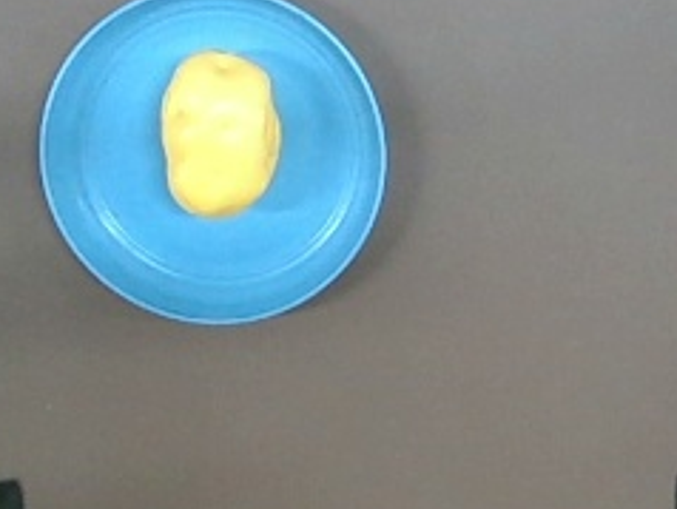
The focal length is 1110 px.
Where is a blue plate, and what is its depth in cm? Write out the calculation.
Position in the image: (243, 268)
Opposite edges: (41, 153), (385, 153)
Size in the image = 385 - 41 = 344 px
True size ≈ 19.8 cm
Distance from the camera = focal length × true size / size in the image = 1110 × 19.8 / 344 = 63.9 cm
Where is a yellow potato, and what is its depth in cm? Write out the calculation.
Position in the image: (220, 120)
Opposite edges: (221, 52), (221, 217)
Size in the image = 217 - 52 = 165 px
True size ≈ 9.1 cm
Distance from the camera = focal length × true size / size in the image = 1110 × 9.1 / 165 = 61.2 cm
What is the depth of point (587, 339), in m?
0.669
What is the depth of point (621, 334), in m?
0.669
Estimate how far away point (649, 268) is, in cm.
66.2
